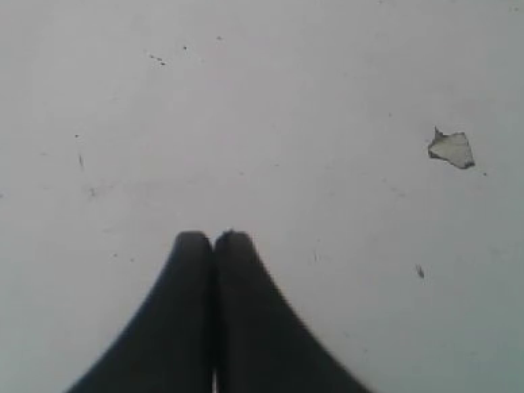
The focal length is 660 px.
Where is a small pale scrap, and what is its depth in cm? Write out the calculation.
Location: (450, 147)
Endpoints: (434, 140), (471, 154)
Size in the image = √((471 - 434)² + (154 - 140)²) = 40 px
Physical size ≈ 1.7 cm
Depth = focal length · physical size / size in the image = 660 · 1.7 / 40 = 28.1 cm
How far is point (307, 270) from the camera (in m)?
0.244
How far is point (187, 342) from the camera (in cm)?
8.0
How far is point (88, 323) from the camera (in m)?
0.219
